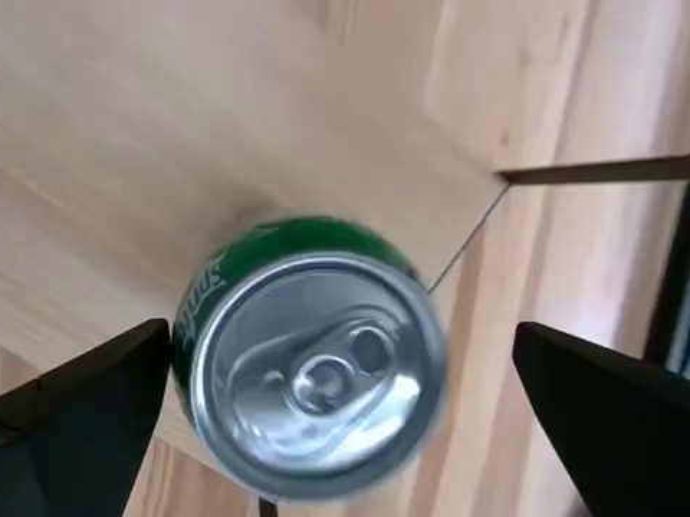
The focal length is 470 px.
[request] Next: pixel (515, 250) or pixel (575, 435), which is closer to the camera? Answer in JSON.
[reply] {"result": "pixel (575, 435)"}
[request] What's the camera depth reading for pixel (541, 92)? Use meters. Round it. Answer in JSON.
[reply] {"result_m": 0.29}
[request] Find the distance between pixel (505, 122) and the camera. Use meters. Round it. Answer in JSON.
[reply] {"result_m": 0.28}
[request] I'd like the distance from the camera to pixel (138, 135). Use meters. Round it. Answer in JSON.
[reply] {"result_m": 0.20}
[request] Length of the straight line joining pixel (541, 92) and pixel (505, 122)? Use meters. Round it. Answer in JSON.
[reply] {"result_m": 0.03}
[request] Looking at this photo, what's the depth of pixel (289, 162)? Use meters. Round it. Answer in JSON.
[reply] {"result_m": 0.21}
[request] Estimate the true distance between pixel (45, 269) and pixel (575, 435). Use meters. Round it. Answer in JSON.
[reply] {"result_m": 0.20}
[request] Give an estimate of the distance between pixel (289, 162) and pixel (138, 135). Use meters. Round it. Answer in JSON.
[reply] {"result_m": 0.07}
